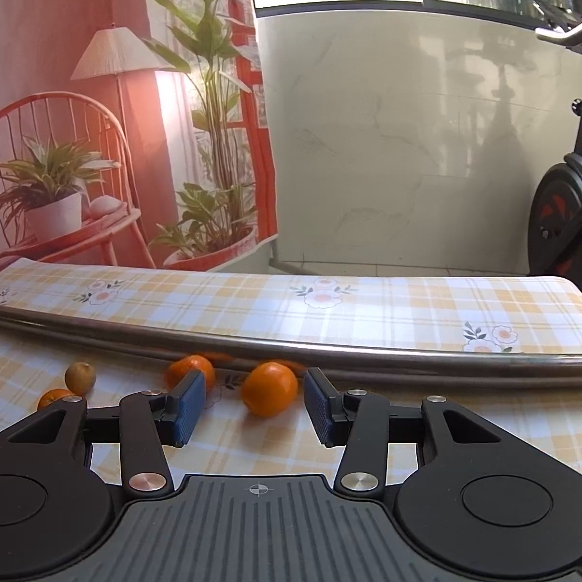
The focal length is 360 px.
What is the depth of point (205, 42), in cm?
82.0
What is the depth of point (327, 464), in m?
0.205
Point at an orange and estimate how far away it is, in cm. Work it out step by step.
Location: (269, 389)
Opposite edges: (249, 409), (289, 369)
Apparent span = √((289 - 249)² + (409 - 369)²) = 57 px
Physical span ≈ 4.0 cm
Distance from the camera = focal length · physical span / apparent span = 360 · 4.0 / 57 = 25.3 cm
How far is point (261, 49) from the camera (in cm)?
105.7
